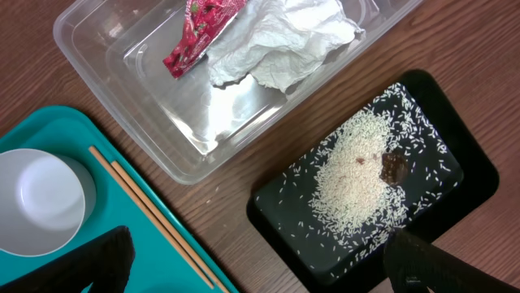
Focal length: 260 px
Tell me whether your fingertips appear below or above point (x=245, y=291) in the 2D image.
above

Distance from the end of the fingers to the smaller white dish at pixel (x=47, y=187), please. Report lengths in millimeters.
348 mm

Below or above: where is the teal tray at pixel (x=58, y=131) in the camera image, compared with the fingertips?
above

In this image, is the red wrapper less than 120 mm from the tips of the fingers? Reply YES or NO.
NO

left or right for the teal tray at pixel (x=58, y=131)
left

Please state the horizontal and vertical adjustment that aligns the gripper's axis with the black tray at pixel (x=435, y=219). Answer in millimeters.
right by 237 mm, down by 164 mm

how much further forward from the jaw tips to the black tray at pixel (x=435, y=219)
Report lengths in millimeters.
207 mm

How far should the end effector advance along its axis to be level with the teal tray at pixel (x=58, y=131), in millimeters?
229 mm

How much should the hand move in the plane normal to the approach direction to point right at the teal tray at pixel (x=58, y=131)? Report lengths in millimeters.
left by 249 mm, down by 48 mm

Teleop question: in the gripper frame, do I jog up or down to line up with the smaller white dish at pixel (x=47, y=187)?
down

